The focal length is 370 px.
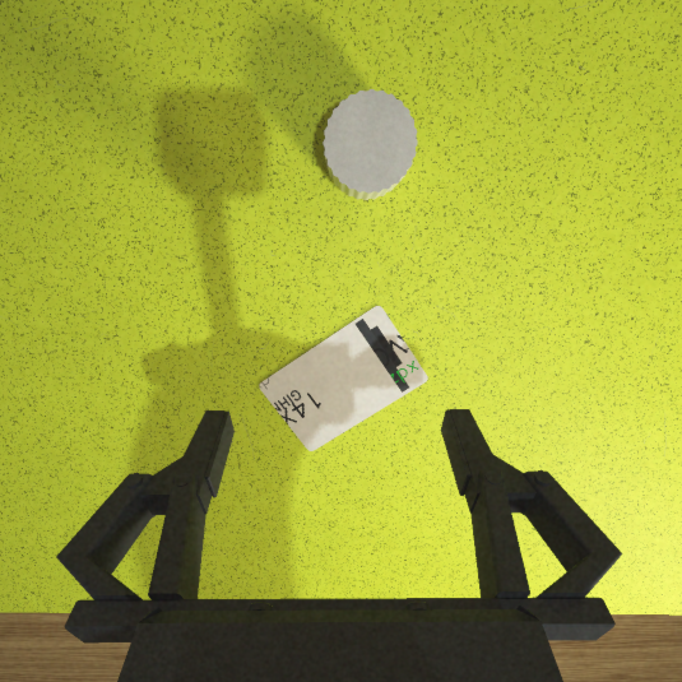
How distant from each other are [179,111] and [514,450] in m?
0.26

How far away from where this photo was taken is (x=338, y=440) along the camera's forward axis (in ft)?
0.74

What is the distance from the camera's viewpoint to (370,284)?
203 millimetres

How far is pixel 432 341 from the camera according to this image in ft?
0.69

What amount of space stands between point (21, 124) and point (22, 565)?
280 millimetres

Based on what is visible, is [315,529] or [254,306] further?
[315,529]

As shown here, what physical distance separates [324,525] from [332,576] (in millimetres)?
42

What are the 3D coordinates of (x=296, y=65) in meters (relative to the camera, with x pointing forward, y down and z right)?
(0.178, -0.132, -0.022)

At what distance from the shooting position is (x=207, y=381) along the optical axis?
217 mm

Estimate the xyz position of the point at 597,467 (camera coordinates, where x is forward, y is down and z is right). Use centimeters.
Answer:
(22.9, 7.8, 15.8)

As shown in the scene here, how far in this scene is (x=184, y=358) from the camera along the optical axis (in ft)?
0.70

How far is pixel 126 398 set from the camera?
0.722ft

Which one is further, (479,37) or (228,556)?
(228,556)

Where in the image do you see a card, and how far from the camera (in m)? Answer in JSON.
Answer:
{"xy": [344, 379], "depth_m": 0.215}

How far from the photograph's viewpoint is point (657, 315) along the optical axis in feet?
0.68

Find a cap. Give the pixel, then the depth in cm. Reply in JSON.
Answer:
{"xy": [370, 144], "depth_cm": 16.3}

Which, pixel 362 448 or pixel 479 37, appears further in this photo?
pixel 362 448

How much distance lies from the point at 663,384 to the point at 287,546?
0.25 meters

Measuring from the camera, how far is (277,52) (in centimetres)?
17.6
